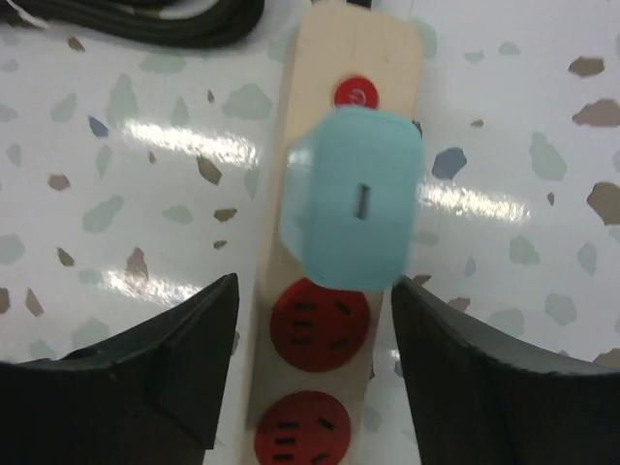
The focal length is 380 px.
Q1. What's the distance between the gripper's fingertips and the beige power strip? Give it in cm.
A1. ~8.9 cm

